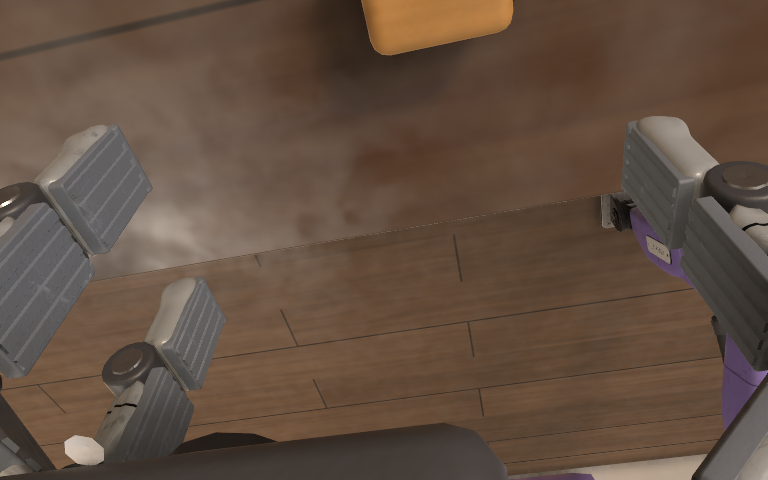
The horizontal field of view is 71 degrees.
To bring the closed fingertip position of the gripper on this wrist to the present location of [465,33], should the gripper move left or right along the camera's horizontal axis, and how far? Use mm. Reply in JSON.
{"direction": "right", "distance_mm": 21}

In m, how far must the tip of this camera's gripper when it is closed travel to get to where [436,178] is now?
0.060

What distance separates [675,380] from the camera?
1.497 m

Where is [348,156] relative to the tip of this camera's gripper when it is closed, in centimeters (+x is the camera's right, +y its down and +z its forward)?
(-1.5, -1.9, 4.9)

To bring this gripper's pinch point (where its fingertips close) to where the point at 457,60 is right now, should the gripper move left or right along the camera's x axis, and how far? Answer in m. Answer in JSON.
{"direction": "right", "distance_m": 0.023}

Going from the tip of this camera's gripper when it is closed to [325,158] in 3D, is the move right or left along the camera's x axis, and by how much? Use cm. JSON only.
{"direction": "left", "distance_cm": 2.4}

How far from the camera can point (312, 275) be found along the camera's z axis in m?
1.246

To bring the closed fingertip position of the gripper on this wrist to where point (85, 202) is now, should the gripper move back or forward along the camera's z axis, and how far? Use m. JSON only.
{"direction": "back", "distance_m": 0.032}

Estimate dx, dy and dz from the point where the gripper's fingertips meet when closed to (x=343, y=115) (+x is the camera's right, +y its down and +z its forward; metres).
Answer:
(-0.016, -0.032, 0.039)

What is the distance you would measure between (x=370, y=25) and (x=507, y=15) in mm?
38

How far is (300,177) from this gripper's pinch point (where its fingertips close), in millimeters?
66

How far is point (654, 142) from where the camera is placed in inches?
5.08

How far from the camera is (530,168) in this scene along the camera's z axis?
207 mm

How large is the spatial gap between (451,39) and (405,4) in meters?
0.016

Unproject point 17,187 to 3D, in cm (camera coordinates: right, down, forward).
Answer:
(-7.9, -1.1, 11.5)

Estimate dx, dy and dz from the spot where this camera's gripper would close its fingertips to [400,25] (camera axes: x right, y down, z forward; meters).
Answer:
(0.003, -0.046, -0.007)

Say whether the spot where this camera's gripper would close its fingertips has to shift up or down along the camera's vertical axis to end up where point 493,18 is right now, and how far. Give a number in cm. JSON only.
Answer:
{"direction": "up", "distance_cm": 4.8}

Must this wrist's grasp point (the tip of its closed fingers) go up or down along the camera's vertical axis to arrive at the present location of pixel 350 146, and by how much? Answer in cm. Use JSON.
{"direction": "up", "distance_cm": 2.2}

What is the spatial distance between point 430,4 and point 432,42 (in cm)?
1.0

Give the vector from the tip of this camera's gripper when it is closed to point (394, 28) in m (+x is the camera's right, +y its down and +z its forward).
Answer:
(0.001, -0.045, -0.006)
